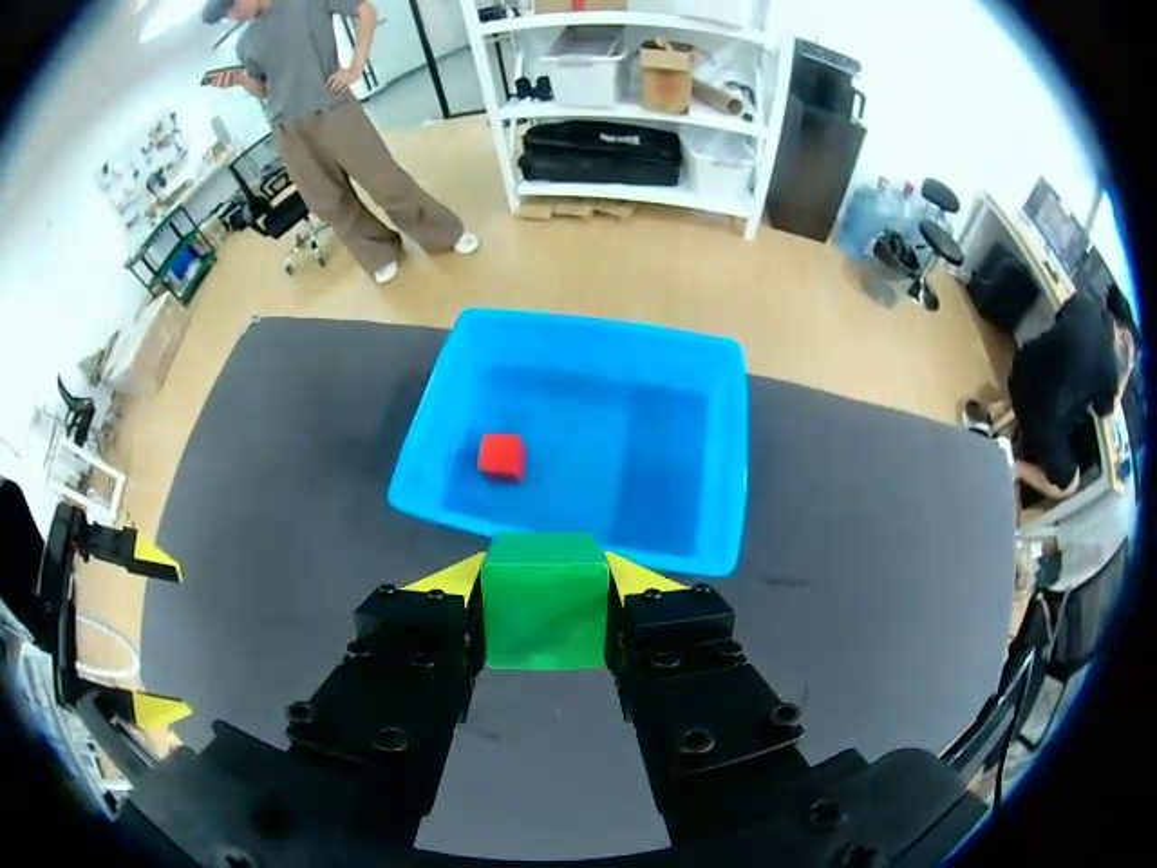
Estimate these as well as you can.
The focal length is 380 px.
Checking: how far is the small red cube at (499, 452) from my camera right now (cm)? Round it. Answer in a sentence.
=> Relative to the camera, the small red cube at (499, 452) sits at a depth of 28 cm.
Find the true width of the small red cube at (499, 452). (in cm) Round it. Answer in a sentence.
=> The small red cube at (499, 452) has a width of 4 cm.
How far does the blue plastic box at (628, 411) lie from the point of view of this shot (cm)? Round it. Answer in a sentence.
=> Looking through the camera, the blue plastic box at (628, 411) is about 32 cm away.
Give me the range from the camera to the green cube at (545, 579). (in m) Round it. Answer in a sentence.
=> From where the picture was taken, the green cube at (545, 579) is about 0.09 m away.
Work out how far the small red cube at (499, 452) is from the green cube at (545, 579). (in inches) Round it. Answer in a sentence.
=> The Euclidean distance from the small red cube at (499, 452) to the green cube at (545, 579) measures 8 in.
